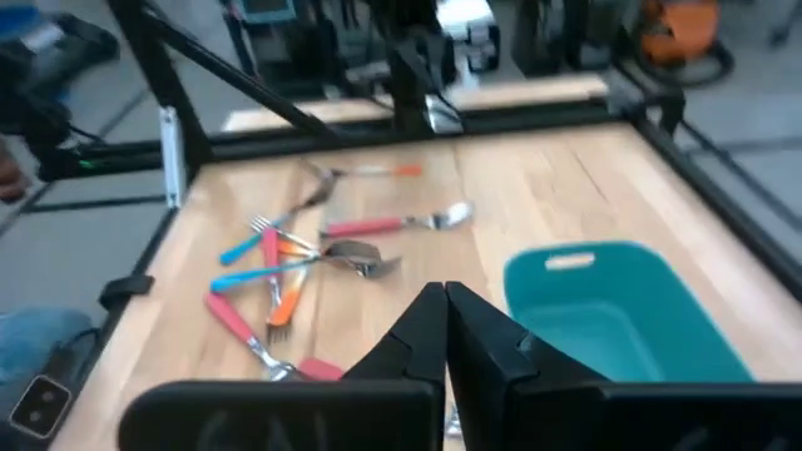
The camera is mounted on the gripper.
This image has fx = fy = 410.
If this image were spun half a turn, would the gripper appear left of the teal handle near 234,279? yes
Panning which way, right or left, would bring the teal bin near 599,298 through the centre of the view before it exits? right
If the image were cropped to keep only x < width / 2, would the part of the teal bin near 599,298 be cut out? yes
